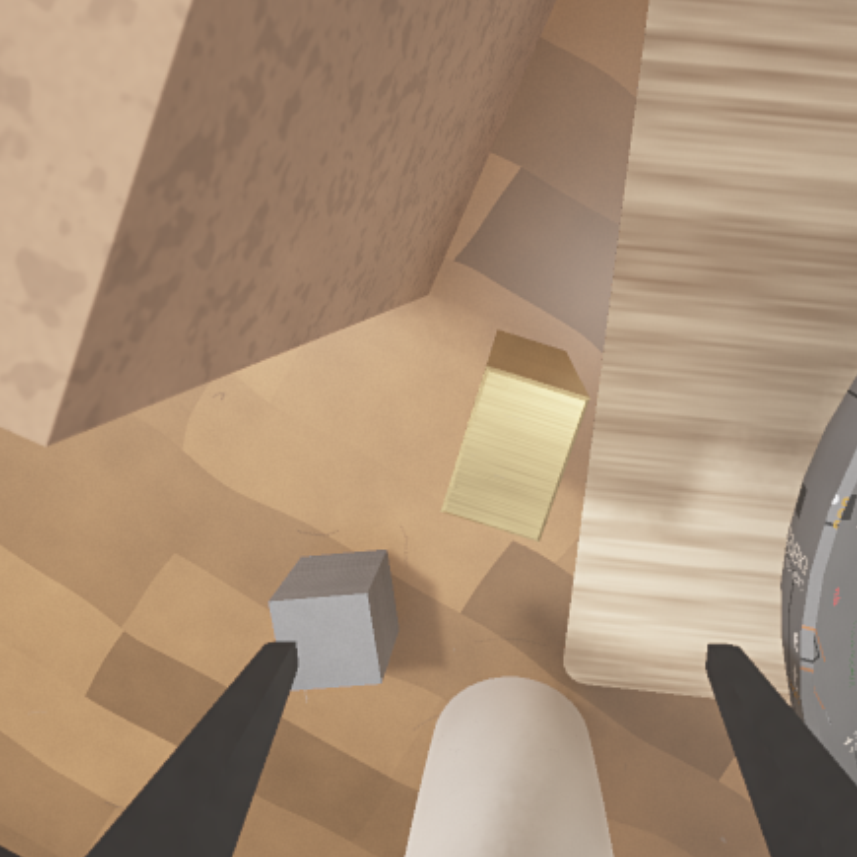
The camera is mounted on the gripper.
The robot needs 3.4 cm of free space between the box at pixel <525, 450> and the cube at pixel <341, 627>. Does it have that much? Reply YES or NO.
YES
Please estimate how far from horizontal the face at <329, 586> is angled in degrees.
89
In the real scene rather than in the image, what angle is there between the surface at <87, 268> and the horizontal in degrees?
0
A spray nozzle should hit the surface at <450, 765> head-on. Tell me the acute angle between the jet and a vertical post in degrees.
88
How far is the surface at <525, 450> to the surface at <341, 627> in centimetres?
9.4
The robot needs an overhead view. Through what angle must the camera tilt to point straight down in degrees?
17
